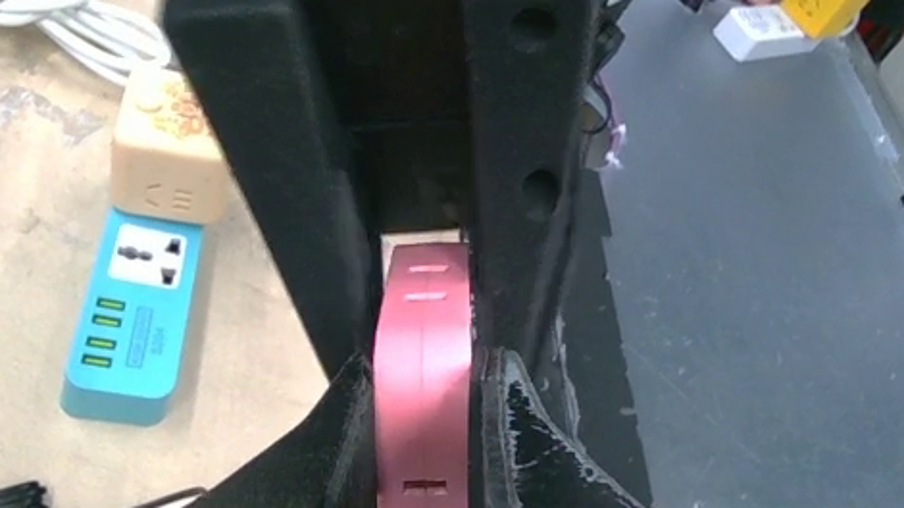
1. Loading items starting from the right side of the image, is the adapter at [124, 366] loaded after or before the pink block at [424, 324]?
after
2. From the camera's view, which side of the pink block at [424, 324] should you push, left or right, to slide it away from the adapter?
left
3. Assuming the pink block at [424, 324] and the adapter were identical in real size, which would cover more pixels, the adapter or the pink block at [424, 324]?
the pink block
